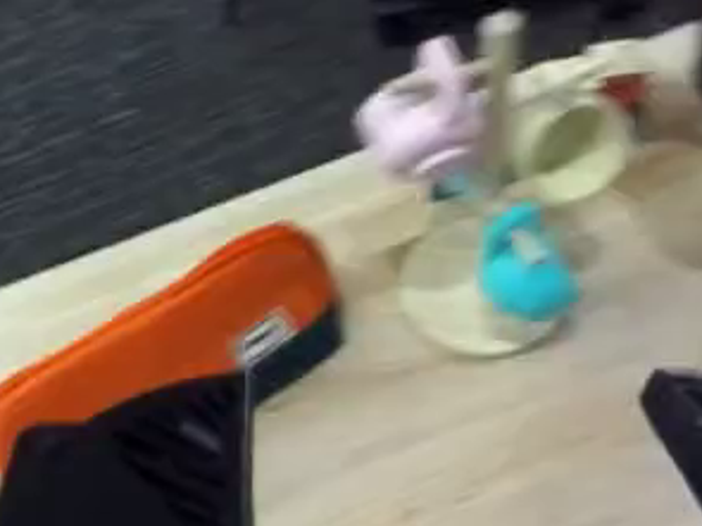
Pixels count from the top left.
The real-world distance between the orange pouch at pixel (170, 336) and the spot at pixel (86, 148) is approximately 5.2 ft.
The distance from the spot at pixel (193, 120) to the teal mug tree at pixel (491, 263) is 5.1 ft.
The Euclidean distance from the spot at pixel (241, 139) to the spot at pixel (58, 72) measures 1.9 ft.
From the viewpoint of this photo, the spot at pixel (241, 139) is 6.2 ft away.
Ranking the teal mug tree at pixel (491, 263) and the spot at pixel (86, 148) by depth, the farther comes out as the spot at pixel (86, 148).
